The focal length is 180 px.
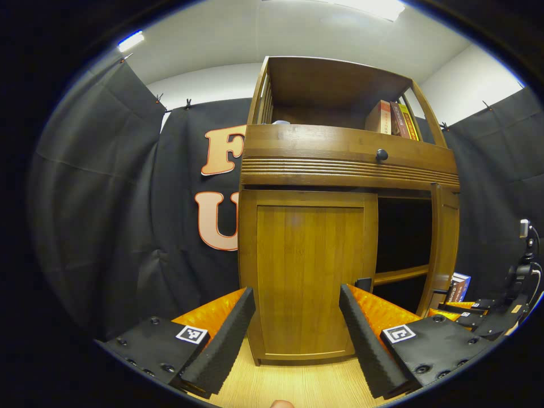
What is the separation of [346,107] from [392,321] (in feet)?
3.066

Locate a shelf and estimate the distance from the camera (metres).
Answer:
[394,275], 0.332 metres

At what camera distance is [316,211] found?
32.9cm

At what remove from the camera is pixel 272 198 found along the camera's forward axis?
0.335 m

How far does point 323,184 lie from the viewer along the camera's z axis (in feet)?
1.052

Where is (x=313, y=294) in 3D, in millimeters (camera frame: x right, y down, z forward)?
(77, 209, 316)

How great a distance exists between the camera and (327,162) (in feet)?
1.073

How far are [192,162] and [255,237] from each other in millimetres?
751

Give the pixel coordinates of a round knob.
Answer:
(382, 154)

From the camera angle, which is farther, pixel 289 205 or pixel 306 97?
pixel 306 97

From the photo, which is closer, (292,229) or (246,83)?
(292,229)

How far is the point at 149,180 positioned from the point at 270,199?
30.59 inches

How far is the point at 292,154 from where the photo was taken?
0.336 metres

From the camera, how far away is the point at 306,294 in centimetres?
31.7

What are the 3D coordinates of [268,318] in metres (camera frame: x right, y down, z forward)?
(-0.017, 0.276, 0.315)

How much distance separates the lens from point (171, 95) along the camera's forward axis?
1.071 m

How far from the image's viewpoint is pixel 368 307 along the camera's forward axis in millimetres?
92

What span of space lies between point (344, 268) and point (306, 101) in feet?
2.637

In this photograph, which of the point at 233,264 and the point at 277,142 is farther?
the point at 233,264
